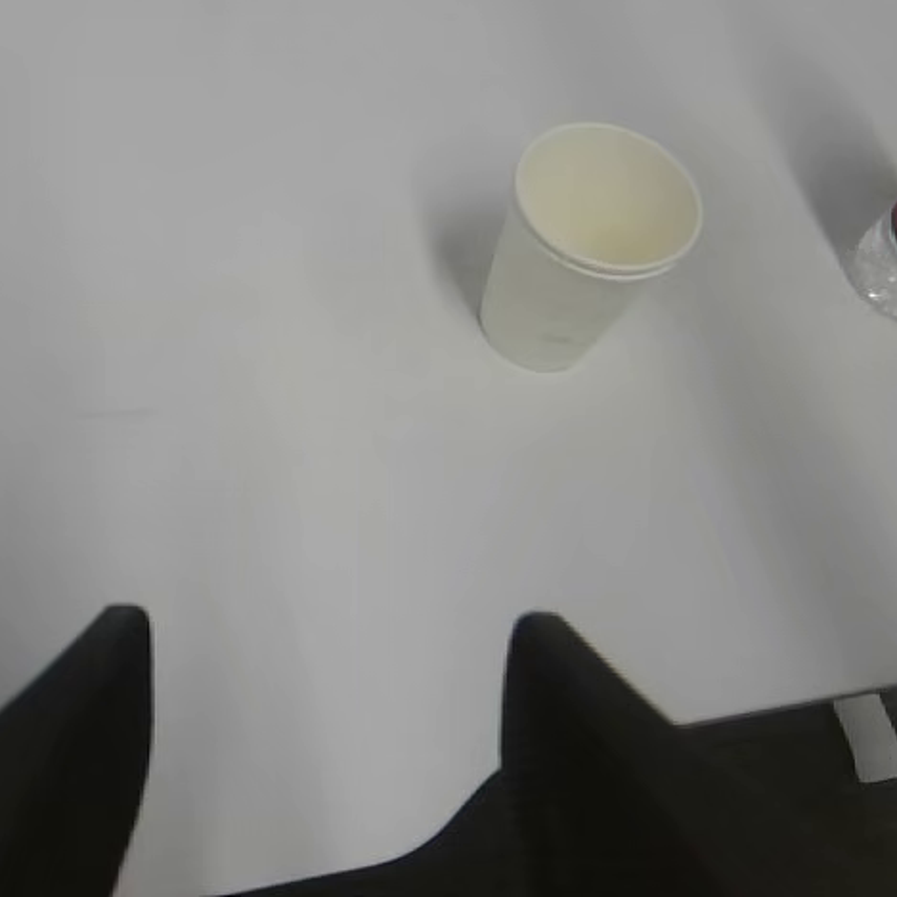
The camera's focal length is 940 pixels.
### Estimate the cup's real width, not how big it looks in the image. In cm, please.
A gripper closing on the cup needs an opening of about 6.0 centimetres.

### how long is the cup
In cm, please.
The maximum extent of the cup is roughly 9.5 centimetres.

